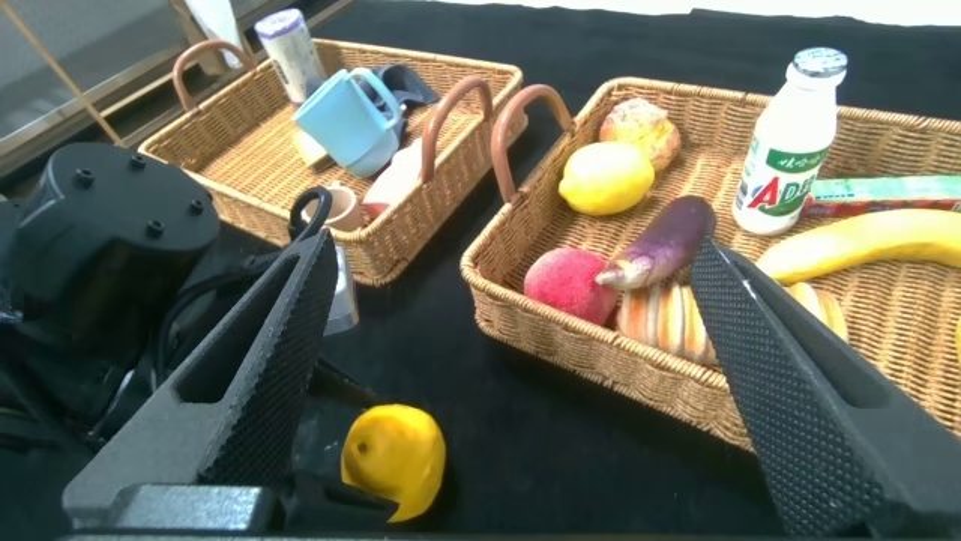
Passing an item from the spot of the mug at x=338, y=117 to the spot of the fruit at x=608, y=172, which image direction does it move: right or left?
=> Right.
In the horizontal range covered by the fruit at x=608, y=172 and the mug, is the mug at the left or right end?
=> Left.
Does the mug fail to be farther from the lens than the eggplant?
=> No.
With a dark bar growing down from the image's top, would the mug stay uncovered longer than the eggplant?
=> No.
